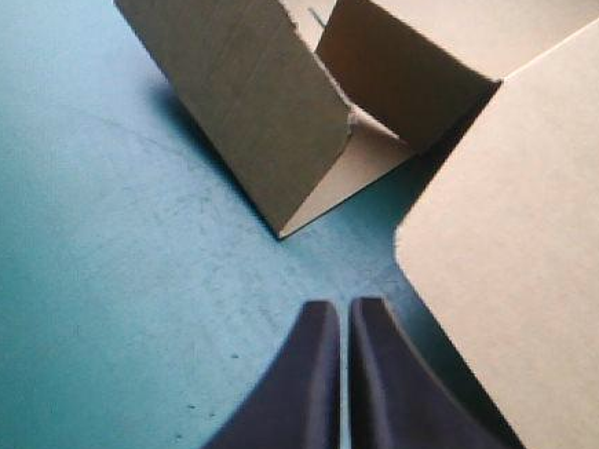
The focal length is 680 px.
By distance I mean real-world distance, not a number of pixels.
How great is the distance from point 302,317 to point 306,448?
0.033 metres

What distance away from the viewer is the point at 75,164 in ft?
1.368

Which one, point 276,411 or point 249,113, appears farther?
point 249,113

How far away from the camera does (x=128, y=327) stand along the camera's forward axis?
1.187 ft

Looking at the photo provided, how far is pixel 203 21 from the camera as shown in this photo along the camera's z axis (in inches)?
14.62

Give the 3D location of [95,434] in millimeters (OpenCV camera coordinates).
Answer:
(-94, 97, 334)

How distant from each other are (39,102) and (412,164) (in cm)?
24.0

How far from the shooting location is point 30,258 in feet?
1.259

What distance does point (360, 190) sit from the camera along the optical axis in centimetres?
40.5

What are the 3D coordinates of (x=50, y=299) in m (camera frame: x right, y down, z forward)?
(-0.129, 0.038, 0.370)

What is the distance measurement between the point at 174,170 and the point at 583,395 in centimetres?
25.6

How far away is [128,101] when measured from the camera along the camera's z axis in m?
0.443

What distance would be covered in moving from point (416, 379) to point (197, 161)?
342mm

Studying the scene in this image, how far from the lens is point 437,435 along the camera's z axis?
3.01 inches

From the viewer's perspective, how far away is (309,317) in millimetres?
109

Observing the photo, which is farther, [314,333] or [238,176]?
[238,176]

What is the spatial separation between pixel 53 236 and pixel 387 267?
0.186m

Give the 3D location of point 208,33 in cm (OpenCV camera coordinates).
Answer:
(-5.0, -10.5, 37.2)

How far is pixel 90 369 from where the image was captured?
1.149 feet

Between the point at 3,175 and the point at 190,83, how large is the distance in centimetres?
12.3

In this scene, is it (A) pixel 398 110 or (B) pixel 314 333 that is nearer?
(B) pixel 314 333
